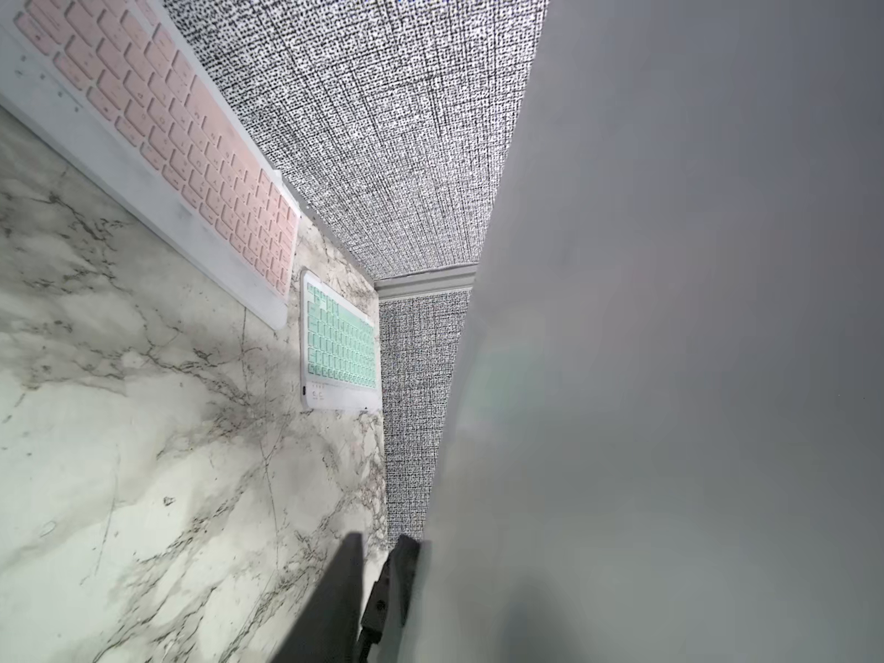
### Tell me whether the jaws would still fall short of the mint green keypad near 338,335 once pushed 600 millimeters along their axis. Return a boolean.
False

### So is the mint green keypad near 338,335 left of the fingers, or right of them? Tell me briefly.
Confirmed: left.

